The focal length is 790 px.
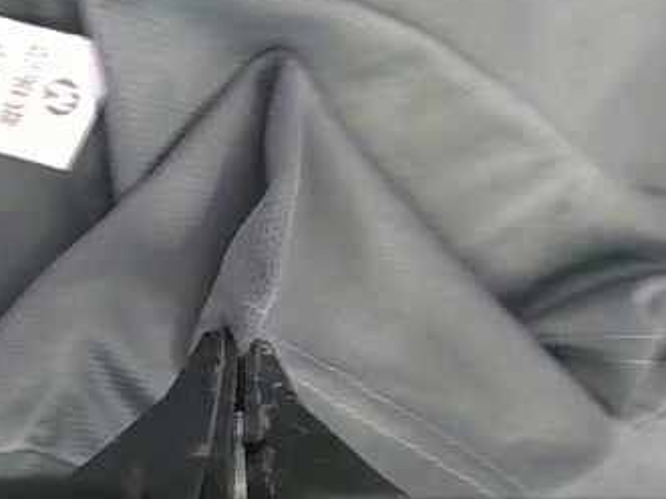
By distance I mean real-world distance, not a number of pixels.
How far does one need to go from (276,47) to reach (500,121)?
57mm

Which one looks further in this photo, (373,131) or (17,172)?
(373,131)

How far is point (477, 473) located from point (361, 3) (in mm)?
131

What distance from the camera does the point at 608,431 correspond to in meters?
0.22

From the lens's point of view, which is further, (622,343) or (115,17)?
(622,343)

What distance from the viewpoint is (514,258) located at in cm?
20.2

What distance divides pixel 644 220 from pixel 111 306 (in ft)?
0.46

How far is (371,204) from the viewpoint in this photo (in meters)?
0.16

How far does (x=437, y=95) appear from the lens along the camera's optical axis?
16.5 centimetres

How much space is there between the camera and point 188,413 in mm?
99

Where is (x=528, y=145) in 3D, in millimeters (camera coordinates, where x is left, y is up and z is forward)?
(-44, 23, 182)

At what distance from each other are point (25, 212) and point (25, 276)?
13 millimetres

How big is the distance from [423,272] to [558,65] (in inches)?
2.12

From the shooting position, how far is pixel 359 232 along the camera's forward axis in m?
0.17

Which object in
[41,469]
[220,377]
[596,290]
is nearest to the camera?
[220,377]

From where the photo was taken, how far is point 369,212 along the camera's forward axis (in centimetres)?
16.4

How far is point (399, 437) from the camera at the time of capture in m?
0.20

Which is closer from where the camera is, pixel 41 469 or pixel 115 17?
pixel 115 17

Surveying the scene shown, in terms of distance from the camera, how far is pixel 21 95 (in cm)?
12.9

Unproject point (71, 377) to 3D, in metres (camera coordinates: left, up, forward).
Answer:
(0.051, -0.025, 0.149)

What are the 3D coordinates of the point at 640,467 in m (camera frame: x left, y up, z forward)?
(-0.104, -0.075, 0.278)

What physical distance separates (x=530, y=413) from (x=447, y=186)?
2.74 inches

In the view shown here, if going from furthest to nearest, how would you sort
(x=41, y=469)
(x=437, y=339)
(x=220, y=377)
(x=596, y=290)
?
(x=596, y=290) → (x=437, y=339) → (x=41, y=469) → (x=220, y=377)
